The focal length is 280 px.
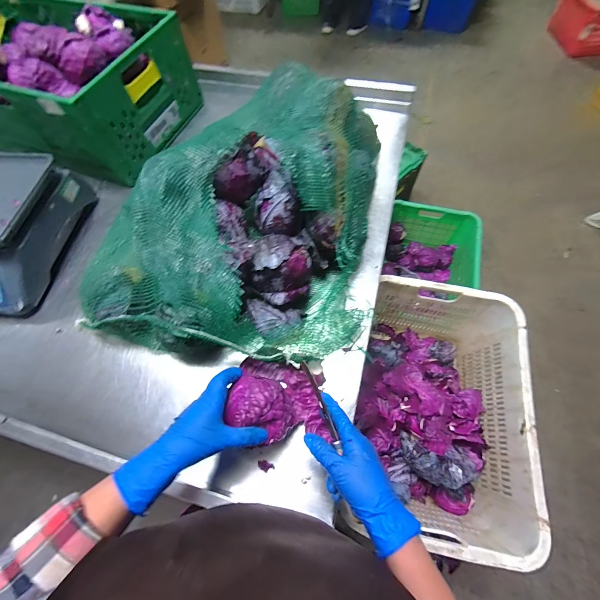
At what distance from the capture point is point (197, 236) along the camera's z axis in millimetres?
475

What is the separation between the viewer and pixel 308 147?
46.6cm

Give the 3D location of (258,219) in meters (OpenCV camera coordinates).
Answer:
(-0.089, -0.173, 0.604)

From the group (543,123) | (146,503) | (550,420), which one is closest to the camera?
(146,503)

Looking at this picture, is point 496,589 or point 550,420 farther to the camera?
point 550,420

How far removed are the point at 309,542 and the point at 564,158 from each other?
7.270 ft

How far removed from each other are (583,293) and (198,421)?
1785 millimetres

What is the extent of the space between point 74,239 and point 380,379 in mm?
869

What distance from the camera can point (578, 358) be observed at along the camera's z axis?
1.222m

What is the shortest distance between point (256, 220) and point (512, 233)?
144.6 centimetres

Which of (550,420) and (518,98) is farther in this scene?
(518,98)

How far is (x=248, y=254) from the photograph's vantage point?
1.594ft

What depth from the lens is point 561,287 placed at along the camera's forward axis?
4.450 ft

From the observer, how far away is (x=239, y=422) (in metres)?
0.388

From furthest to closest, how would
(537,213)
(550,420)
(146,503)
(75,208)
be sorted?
(537,213) > (550,420) > (75,208) > (146,503)

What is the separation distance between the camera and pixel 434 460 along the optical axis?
676 millimetres

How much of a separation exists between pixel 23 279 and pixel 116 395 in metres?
0.318

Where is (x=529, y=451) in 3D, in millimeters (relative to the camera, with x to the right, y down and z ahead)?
(505, 332, 615)

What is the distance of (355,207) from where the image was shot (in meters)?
0.524

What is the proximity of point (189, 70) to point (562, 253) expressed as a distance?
179.3 cm

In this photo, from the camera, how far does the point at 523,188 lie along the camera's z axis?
147.7 cm

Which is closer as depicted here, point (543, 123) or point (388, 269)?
point (388, 269)

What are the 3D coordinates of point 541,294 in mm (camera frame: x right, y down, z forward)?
(1159, -28, 1340)
